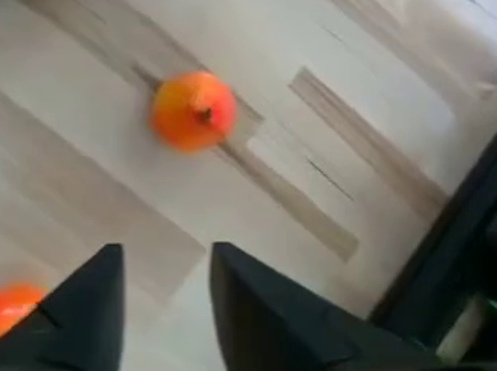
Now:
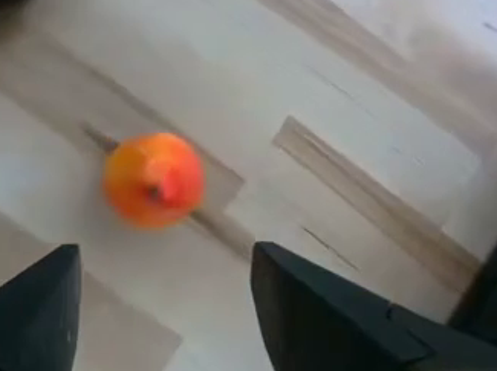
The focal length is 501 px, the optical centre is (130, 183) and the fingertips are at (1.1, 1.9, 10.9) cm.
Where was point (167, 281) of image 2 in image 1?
[197, 201]
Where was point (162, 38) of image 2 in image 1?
out of view
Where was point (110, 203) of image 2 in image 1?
[155, 131]
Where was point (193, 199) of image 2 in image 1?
[226, 129]
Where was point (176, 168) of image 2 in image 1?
[216, 101]
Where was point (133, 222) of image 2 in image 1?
[174, 148]
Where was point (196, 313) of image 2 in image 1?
[218, 229]
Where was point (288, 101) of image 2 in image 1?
[302, 53]
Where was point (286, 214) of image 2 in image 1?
[296, 149]
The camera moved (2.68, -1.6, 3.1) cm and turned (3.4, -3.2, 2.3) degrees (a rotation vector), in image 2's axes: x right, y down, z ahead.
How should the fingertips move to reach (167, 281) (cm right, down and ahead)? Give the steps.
Match in image 1: (197, 201)
Lens distortion: small
With the camera's turn undone = (197, 201) rotated by (-3.4, 3.2, -2.3) degrees = (227, 228)
Parallax in x = 227 − 167 = 60 px
Pixels from centre = 227 − 130 = 97 px
Depth = (focal length × move right − pixels from centre × move ahead) / parallax = (501 × 2.68 − 97 × 3.1) / 60 = (1342.68 − 300.7) / 60 = 1041.98 / 60 = 17.4 cm
Right of the camera = (x − centre x) × depth / focal length = (167 − 130) × 17.4 / 501 = 1.3 cm
Down from the camera = (y − centre y) × depth / focal length = (281 − 183) × 17.4 / 501 = 3.4 cm
From the fingertips = (right, down, depth) − fingertips = (1.3, 3.4, 17.4) − (1.1, 1.9, 10.9) = (0.2, 1.5, 6.5) cm
Between the fingers? no
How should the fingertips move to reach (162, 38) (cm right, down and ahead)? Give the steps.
Match in image 1: out of view, so can't triangulate
Estimated depth ≈ 17.3 cm
Right of the camera = (x − centre x) × depth / focal length = (162 − 130) × 17.3 / 501 = 1.1 cm
Down from the camera = (y − centre y) × depth / focal length = (38 − 183) × 17.3 / 501 = -5.0 cm
From the fingertips = (right, down, depth) − fingertips = (1.1, -5.0, 17.3) − (1.1, 1.9, 10.9) = (0.0, -6.9, 6.4) cm
Between the fingers? no
